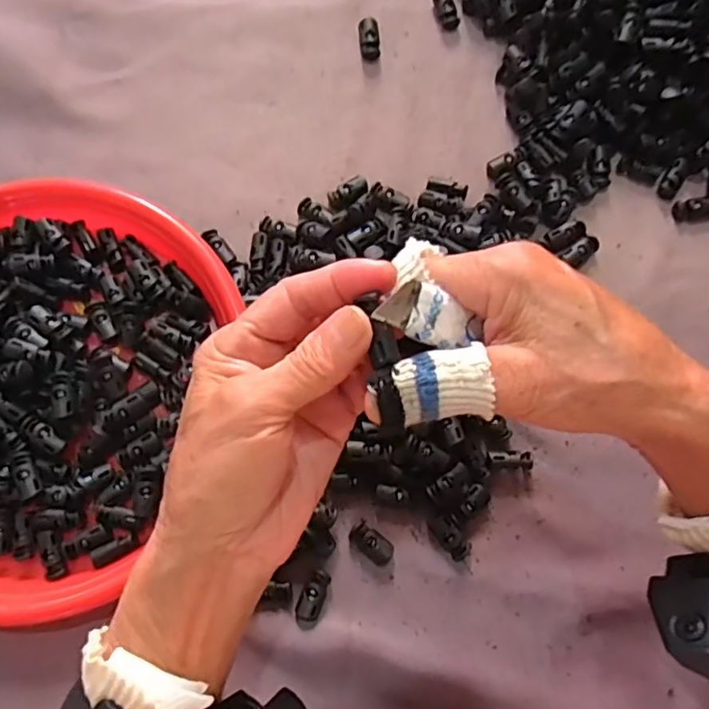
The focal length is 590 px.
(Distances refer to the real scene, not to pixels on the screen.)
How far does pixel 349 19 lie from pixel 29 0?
0.767 feet

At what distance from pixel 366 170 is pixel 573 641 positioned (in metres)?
0.324

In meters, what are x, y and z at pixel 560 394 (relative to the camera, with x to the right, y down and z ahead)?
(0.069, 0.014, 0.201)

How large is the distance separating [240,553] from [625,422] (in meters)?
0.144

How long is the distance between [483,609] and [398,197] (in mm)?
265

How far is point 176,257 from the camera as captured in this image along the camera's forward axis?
377 millimetres

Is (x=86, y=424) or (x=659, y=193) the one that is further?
(x=659, y=193)

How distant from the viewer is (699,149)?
40.5cm

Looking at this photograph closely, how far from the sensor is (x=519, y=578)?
35.3cm

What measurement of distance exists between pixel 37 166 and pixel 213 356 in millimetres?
272

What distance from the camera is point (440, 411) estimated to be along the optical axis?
21.0cm

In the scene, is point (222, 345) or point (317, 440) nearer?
point (222, 345)

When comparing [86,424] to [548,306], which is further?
[86,424]

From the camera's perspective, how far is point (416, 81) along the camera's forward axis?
0.426m

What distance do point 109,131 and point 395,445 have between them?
29.2cm

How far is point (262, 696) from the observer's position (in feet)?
1.081

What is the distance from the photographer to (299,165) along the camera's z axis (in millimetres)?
410

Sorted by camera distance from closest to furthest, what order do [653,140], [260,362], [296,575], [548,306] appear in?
1. [548,306]
2. [260,362]
3. [296,575]
4. [653,140]

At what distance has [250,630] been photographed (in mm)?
339

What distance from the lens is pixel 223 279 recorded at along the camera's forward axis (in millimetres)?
362

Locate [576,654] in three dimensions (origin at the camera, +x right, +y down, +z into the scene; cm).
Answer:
(13.0, 17.6, 34.6)

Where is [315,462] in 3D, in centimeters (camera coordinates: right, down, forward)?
(-1.6, 4.4, 24.0)

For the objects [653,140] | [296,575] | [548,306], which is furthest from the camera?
[653,140]
